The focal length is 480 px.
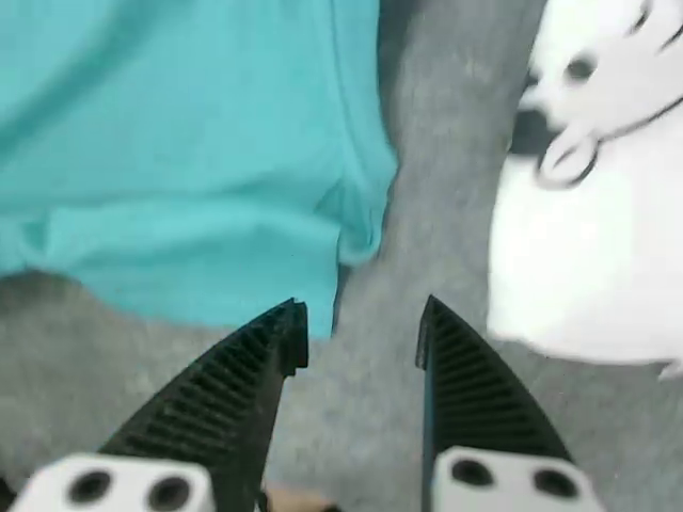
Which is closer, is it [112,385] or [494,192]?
[494,192]

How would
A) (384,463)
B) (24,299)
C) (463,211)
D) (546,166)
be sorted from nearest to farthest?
(546,166) < (463,211) < (24,299) < (384,463)

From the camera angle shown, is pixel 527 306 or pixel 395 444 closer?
pixel 527 306

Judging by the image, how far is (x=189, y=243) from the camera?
225mm

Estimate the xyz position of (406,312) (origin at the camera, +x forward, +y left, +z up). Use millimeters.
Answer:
(234, -34, -30)

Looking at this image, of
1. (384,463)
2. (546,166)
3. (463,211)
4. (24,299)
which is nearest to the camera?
(546,166)

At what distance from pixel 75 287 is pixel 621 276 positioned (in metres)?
0.249

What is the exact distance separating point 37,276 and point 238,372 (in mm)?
180

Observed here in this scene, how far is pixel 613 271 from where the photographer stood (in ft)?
0.673

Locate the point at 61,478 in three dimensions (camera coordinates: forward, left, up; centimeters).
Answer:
(7.3, 4.1, -3.4)

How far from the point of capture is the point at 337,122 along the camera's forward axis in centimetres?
20.1

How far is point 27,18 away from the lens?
7.44 inches

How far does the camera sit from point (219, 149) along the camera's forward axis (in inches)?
8.19

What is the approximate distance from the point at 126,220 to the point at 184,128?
0.052 meters

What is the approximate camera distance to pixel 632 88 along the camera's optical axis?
0.579ft

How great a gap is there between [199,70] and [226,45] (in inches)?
0.61

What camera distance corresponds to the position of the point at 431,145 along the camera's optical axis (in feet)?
0.668

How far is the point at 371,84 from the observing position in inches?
7.67

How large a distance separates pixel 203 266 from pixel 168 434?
149 millimetres

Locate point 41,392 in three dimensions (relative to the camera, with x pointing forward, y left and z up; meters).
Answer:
(0.263, 0.159, -0.076)

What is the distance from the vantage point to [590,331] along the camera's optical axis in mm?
204

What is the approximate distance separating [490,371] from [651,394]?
7.90 inches
